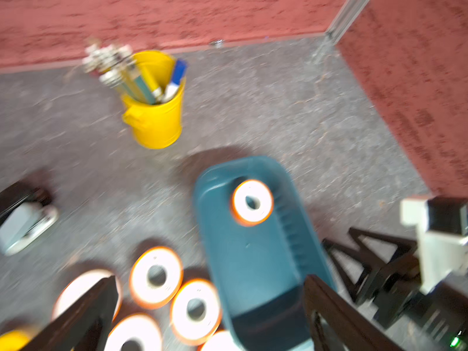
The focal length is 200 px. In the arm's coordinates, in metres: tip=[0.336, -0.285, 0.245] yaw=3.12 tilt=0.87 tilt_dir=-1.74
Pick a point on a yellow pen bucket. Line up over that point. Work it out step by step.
Yellow pen bucket: pixel (156, 121)
Spot straight below the gripper: (182, 269)
Gap right in the image ≈ -0.053 m
Gap up in the image ≈ 0.190 m
Image right, in the arm's axes = (cos(yaw), sin(yaw)) = (cos(3.12), sin(3.12)) = (-1.000, 0.022)
Image up, in the arm's axes = (-sin(yaw), cos(yaw)) = (-0.022, -1.000)
Move = gap right × image right + gap up × image up = -0.053 × (-1.000, 0.022) + 0.190 × (-0.022, -1.000) = (0.049, -0.191) m
New position = tip + move = (0.336, -0.285) + (0.049, -0.191) = (0.385, -0.476) m
Length of the move = √(0.049² + (-0.191)²) = 0.197 m
Lined up already (within 0.02 m)? 0.197 ≥ 0.02, so no
